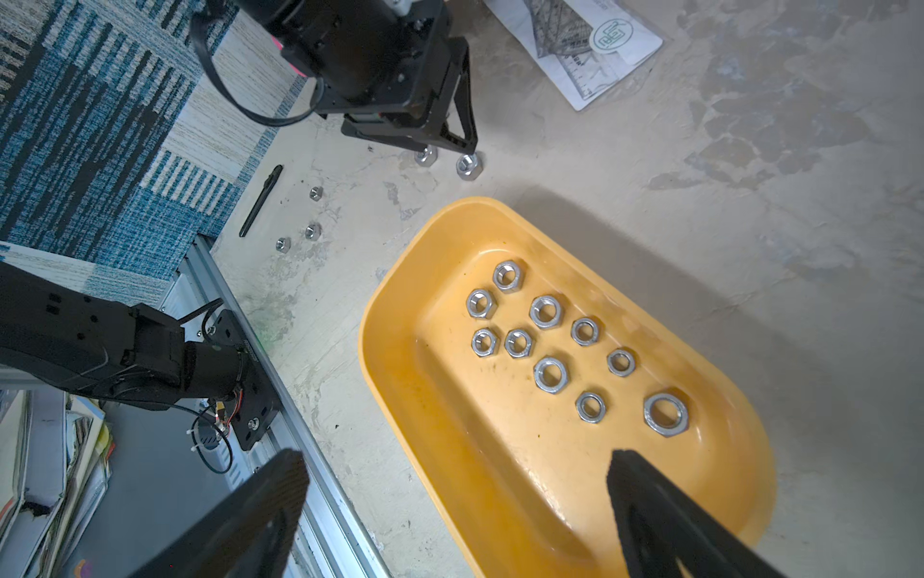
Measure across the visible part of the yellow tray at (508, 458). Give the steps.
Actual size ≈ 16.3 cm
Opposite edges: (460, 548), (645, 312)
Size in pixels = √((645 - 460)² + (548 - 312)²) = 300 px
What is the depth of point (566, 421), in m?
0.238
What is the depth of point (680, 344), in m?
0.163
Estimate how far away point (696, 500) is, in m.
0.189
